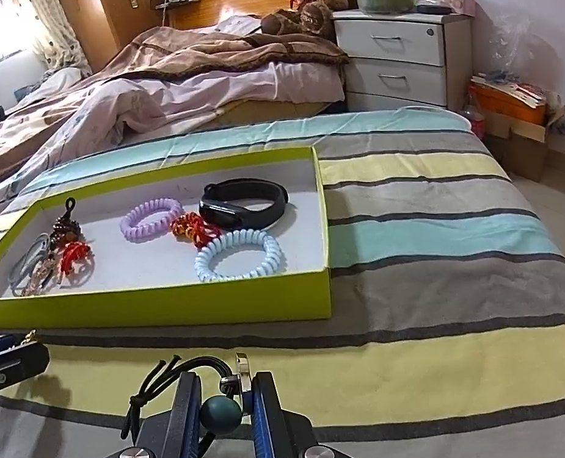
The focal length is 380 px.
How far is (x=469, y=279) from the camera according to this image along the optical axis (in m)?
0.200

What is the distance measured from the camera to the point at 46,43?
221.6 centimetres

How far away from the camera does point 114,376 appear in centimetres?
17.8

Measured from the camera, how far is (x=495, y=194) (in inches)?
10.48

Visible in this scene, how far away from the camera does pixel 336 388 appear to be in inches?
6.31

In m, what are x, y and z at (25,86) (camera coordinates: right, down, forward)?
(-1.894, -1.208, 2.276)

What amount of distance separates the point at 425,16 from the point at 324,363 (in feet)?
3.912

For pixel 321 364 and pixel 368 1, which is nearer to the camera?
pixel 321 364

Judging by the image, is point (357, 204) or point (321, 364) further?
point (357, 204)

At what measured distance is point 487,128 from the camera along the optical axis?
1208 mm

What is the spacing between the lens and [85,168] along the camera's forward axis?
443 mm

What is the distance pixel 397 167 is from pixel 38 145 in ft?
3.121

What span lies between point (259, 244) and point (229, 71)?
3.219ft

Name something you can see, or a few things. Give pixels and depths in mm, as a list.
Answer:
- teal bead (220, 413): 104 mm

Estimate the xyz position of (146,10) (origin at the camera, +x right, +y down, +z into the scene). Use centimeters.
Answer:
(-82.0, -150.7, 209.7)

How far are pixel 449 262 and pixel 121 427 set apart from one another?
0.672 ft

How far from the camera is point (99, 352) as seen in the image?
0.632 ft

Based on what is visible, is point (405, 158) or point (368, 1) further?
point (368, 1)
